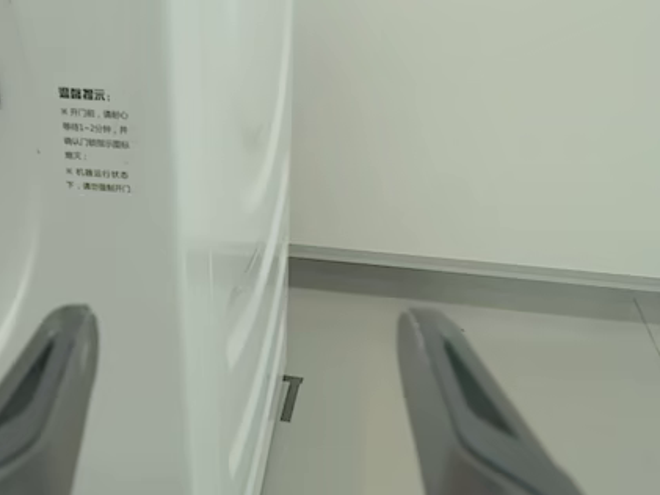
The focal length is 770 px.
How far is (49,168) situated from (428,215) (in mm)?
734

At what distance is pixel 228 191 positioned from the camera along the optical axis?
0.41m

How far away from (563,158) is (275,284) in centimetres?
45.2

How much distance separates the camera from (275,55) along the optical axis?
0.53 m

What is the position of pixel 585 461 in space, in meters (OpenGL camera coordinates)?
(0.258, -0.219, -0.823)

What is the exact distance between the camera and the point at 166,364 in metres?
0.36

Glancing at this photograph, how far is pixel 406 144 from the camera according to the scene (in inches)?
37.58

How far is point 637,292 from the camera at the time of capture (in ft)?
3.73

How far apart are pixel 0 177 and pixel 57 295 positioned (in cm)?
5.9

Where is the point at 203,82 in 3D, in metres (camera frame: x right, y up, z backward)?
(-0.055, 0.072, -0.330)

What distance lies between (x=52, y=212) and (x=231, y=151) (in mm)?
116

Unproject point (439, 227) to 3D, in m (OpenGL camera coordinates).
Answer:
(0.137, 0.025, -1.011)

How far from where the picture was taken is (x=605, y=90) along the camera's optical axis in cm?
90.5

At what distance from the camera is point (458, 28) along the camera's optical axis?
0.88m

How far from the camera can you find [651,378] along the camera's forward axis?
0.96m

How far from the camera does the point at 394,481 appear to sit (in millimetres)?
767
